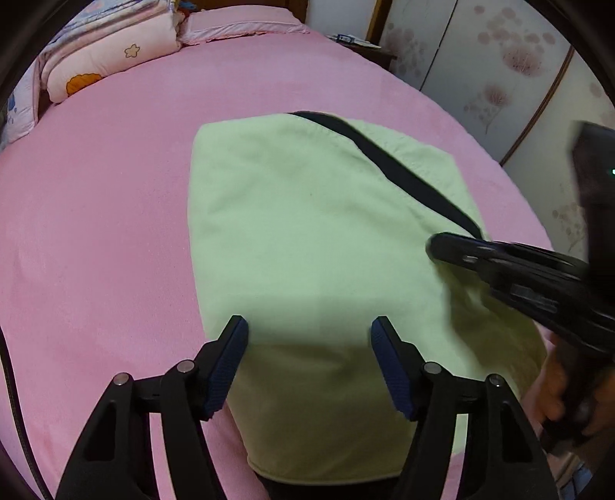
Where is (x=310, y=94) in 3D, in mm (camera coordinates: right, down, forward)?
(10, -327, 383)

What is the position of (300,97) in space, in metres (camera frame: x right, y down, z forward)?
(-0.009, -0.305, 0.369)

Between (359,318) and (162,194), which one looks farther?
(162,194)

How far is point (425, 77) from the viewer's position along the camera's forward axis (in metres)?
0.988

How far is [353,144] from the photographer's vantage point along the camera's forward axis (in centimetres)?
21.6

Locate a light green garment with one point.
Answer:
[308, 239]

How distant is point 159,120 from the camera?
0.288 metres

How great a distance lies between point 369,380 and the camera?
130 millimetres

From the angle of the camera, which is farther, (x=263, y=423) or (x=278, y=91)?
(x=278, y=91)

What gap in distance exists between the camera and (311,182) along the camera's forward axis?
191 mm

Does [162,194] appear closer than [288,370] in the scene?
No

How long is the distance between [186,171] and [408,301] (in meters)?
0.255

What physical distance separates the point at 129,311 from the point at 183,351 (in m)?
0.060

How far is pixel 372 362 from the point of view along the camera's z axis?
13.7cm

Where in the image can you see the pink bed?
[96,231]

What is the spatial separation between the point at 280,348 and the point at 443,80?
1.550 meters

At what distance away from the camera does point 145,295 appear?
159mm

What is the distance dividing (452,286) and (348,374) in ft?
0.390

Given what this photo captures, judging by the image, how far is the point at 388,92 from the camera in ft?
1.542
